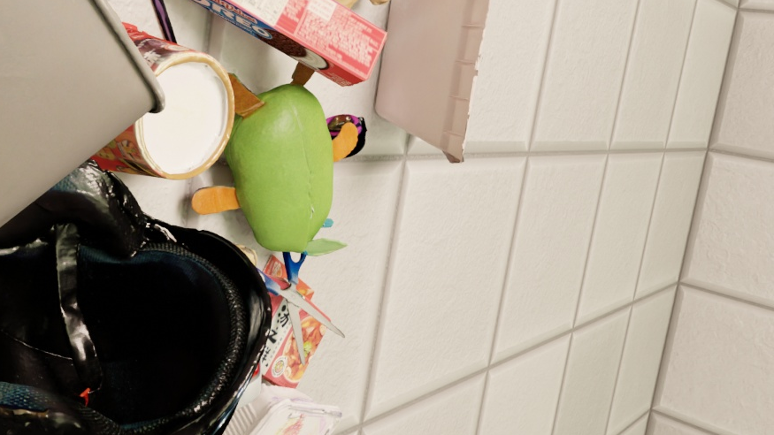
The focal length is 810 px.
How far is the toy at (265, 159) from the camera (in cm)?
85.9
